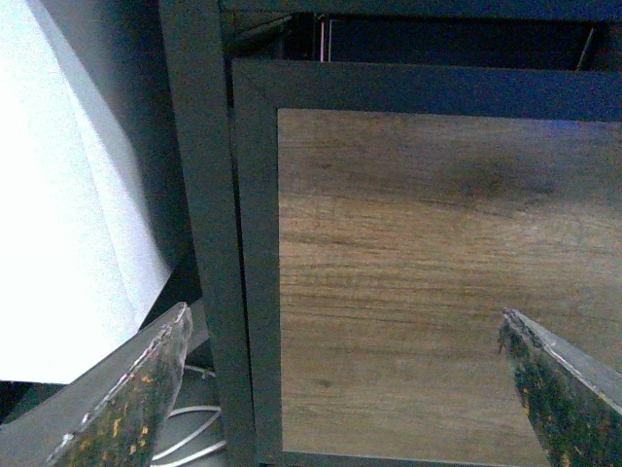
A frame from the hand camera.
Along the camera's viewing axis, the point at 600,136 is 24.9 cm out.
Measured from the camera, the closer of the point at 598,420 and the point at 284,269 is the point at 598,420.
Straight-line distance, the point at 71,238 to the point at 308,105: 16.9 cm.
